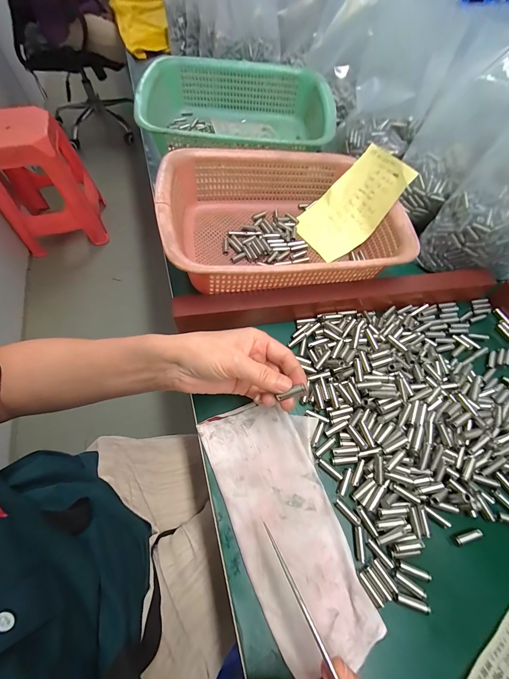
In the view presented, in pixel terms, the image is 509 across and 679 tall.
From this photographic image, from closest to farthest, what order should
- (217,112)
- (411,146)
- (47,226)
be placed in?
(411,146) → (217,112) → (47,226)

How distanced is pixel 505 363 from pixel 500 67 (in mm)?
335

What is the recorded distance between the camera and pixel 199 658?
30.4 cm

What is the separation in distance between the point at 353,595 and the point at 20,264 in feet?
5.825

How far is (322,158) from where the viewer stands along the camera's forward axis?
40.6 cm

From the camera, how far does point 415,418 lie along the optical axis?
10.58 inches

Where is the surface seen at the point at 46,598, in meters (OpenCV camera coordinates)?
(-0.144, 0.179, 0.193)

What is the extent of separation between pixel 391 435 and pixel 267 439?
4.64 inches

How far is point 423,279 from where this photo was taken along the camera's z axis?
34.5cm

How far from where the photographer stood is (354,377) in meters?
0.295

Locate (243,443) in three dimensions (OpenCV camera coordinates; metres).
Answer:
(-0.011, 0.101, 0.271)

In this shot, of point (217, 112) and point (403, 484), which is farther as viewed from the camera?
point (217, 112)

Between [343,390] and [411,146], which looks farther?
[411,146]

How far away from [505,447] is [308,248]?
313 mm

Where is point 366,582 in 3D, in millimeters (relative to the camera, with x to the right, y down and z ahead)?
(89, 192, 221)

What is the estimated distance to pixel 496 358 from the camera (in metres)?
0.332

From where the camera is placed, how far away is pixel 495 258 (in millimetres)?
345

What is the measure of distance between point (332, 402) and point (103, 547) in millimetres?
300

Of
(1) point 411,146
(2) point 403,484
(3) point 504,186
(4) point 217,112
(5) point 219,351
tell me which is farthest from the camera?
(4) point 217,112

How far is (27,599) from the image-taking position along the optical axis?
178mm

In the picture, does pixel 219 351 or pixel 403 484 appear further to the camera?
pixel 403 484

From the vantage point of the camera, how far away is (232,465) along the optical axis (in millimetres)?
260

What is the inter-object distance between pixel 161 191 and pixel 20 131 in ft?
3.850
